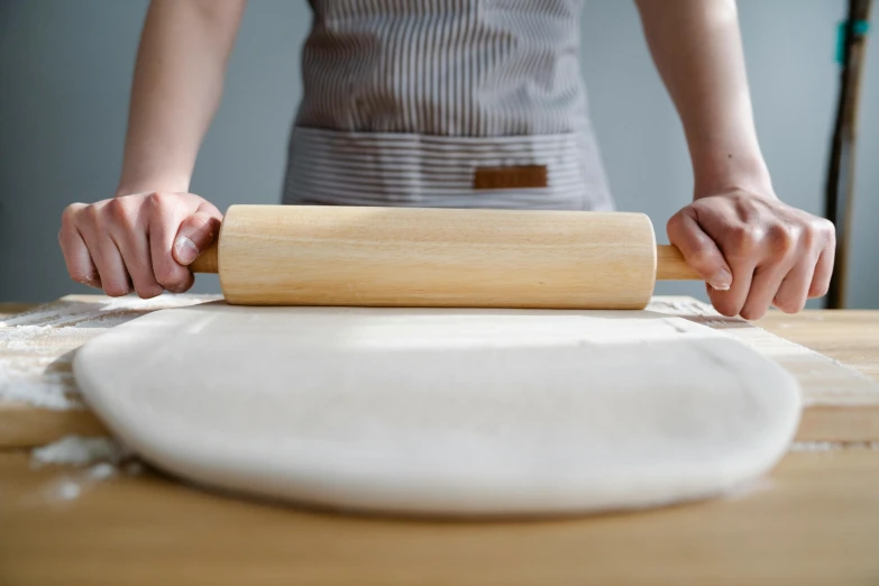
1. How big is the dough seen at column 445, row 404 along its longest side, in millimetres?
300 millimetres
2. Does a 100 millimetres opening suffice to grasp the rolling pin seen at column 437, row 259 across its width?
yes
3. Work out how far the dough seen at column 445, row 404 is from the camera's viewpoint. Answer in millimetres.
356 millimetres
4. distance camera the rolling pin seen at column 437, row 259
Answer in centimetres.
52.4 centimetres
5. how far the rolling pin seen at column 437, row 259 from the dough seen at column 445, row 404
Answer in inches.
7.1 inches
